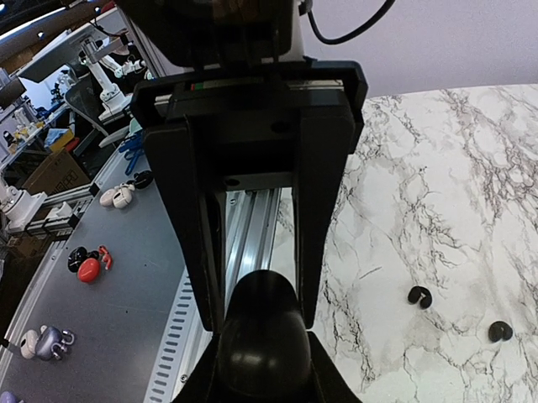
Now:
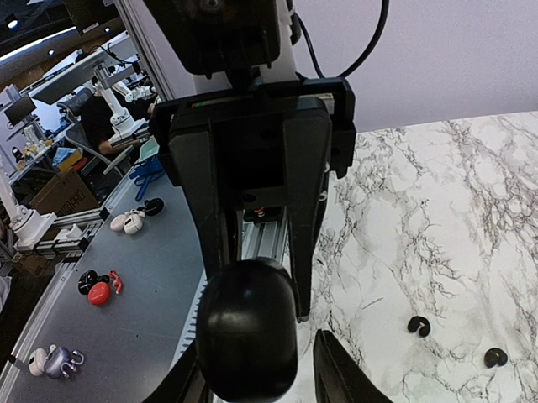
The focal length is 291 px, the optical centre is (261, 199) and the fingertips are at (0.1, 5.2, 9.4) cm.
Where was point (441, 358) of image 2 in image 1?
[444, 332]
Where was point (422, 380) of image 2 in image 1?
[424, 355]
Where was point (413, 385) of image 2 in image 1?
[414, 360]
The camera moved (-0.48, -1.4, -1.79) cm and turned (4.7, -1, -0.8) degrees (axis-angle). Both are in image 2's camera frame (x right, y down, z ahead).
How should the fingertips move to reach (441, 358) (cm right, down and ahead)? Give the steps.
Match in image 1: (444, 332)
Lens distortion: too large to triangulate
Depth ~ 22.7 cm
Right of the camera ~ 18.5 cm
Down from the camera ~ 16.3 cm
From the fingertips = (right, down, depth) - fingertips = (18.5, 16.3, 22.7) - (0.1, 5.2, 9.4) = (18.4, 11.1, 13.3) cm
Between the fingers? no
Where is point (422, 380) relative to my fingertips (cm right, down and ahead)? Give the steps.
Match in image 1: (424, 355)
Lens distortion: too large to triangulate
Depth ~ 21.9 cm
Right of the camera ~ 16.0 cm
Down from the camera ~ 18.0 cm
From the fingertips = (right, down, depth) - fingertips = (16.0, 18.0, 21.9) - (0.1, 5.2, 9.4) = (15.9, 12.8, 12.5) cm
Between the fingers? no
